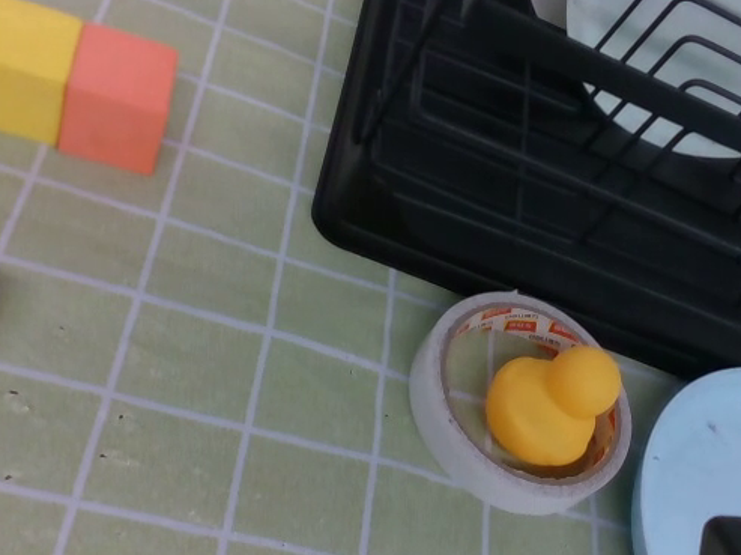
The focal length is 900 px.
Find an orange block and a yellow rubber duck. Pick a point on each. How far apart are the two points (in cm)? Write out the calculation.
Orange block: at (124, 71), depth ≈ 34.2 cm
Yellow rubber duck: at (544, 405), depth ≈ 35.4 cm
Gap in the image plane ≈ 20.3 cm
Depth gap = 35.4 − 34.2 = 1.2 cm
Straight-line distance = √(gap in the image plane² + depth gap²) = √(20.3² + 1.2²) = 20.3 cm
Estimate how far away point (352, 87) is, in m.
0.427
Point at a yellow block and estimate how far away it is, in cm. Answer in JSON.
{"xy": [20, 47], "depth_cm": 32.8}
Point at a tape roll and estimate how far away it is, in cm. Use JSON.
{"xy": [460, 445], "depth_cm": 33.8}
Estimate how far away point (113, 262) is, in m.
0.339
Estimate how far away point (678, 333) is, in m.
0.412
